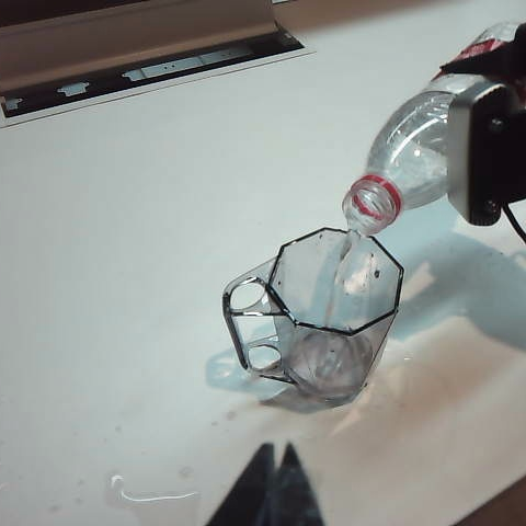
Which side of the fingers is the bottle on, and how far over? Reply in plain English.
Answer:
In the left-right direction, the bottle is displaced from the claw by 2.1 in right.
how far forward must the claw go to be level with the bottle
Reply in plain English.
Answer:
The bottle lies ahead of the gripper tips, along the gripper axis, by 8.4 in.
